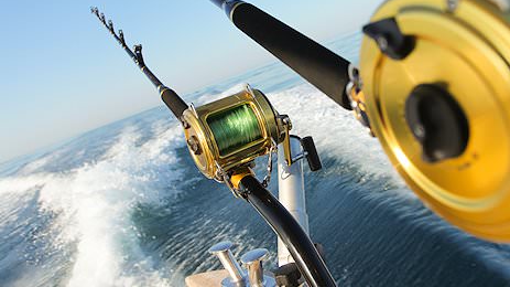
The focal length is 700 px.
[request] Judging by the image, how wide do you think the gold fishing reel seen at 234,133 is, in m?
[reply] 0.157 metres.
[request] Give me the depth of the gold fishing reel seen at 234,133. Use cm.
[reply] 106.1 centimetres.
